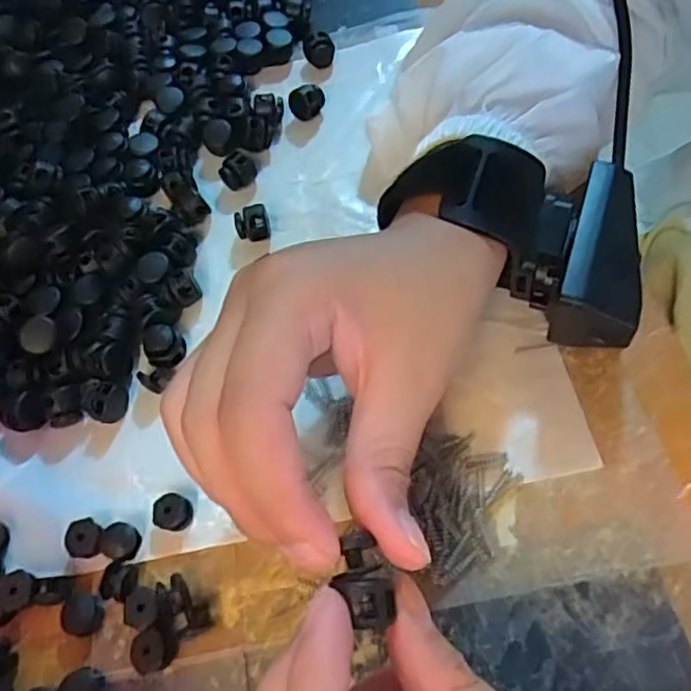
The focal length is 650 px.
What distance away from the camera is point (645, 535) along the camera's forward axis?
0.772ft

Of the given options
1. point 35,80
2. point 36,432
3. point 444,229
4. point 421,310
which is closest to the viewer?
point 421,310

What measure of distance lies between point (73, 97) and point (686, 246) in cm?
40.3

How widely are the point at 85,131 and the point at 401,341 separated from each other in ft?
0.770

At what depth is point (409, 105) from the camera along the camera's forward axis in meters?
0.278

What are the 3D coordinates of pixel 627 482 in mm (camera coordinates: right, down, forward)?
(101, 49, 244)

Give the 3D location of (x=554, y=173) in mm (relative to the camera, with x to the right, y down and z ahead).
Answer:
(85, -71, 263)

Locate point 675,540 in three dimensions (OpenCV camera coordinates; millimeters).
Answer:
(113, 66, 233)

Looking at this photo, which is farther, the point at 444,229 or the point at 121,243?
the point at 121,243

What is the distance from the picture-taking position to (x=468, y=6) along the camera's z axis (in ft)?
0.931

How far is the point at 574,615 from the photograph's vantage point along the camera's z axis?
0.228m

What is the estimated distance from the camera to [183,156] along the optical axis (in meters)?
0.322

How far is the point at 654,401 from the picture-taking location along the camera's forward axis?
0.842 ft

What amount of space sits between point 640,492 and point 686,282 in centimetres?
25.1

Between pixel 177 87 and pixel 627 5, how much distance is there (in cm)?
22.5

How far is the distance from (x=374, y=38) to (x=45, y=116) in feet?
0.628

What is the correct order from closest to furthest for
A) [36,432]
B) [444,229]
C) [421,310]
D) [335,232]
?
[421,310] < [444,229] < [36,432] < [335,232]

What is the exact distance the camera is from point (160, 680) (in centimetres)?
23.3

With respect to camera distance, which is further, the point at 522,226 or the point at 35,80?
the point at 35,80

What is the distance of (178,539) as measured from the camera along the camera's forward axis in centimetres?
25.1

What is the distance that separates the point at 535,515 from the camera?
24.3 centimetres

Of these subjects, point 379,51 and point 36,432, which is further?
point 379,51

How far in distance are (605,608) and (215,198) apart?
0.246m
